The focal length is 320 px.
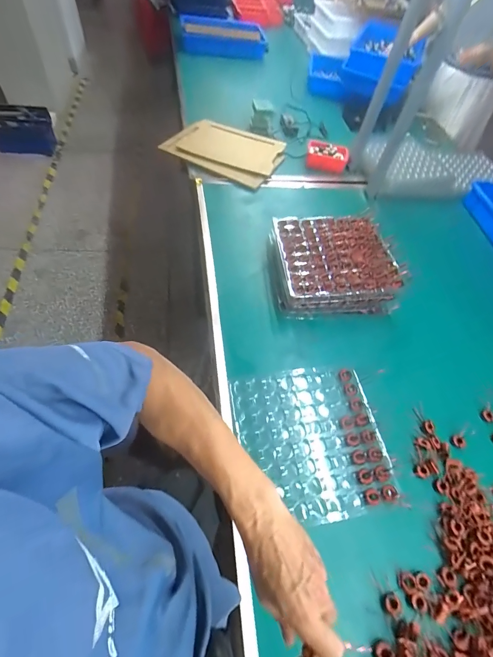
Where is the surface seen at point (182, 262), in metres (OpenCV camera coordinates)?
(-0.359, -0.368, 1.753)

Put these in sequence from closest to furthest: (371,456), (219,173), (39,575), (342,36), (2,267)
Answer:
1. (39,575)
2. (371,456)
3. (219,173)
4. (2,267)
5. (342,36)

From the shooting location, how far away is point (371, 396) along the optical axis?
26.39 inches

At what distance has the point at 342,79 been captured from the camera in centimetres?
159.8

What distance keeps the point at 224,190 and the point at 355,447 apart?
2.857 feet

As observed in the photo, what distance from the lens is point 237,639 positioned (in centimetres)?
44.1

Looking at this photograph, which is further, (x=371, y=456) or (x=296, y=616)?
(x=371, y=456)

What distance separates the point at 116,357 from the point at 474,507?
0.66 metres

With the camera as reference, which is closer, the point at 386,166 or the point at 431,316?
the point at 431,316

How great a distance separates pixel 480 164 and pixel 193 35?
5.006 feet

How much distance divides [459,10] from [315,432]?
1055mm

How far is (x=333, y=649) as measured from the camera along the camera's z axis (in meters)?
0.27

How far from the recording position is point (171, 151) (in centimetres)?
111.2

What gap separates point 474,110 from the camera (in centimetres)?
146.9

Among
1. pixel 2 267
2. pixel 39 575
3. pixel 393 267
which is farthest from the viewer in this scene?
pixel 2 267

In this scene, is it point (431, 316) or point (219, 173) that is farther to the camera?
point (219, 173)

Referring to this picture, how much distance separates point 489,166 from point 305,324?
125.5 cm

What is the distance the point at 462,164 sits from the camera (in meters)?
1.30

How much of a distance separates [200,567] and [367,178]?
1274 mm

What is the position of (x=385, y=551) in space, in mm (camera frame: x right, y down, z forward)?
(232, 371, 525)

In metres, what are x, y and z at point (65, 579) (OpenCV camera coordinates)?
(-0.108, 0.150, 0.188)

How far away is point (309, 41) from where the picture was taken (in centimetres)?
196.6

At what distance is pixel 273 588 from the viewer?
28.5 cm
